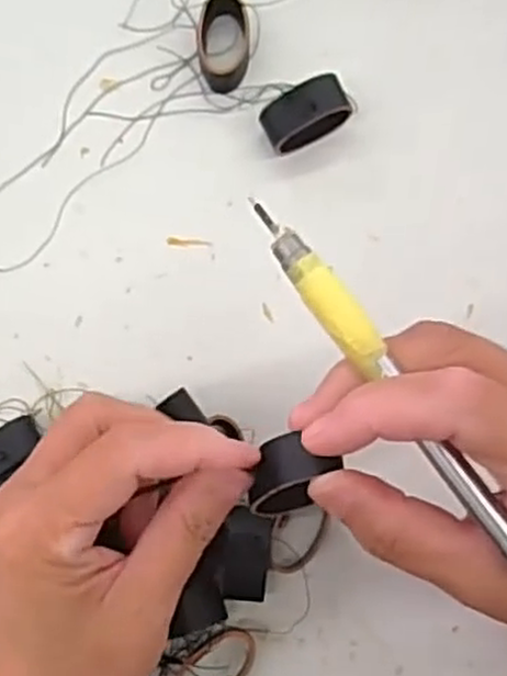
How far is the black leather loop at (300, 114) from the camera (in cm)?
35.5
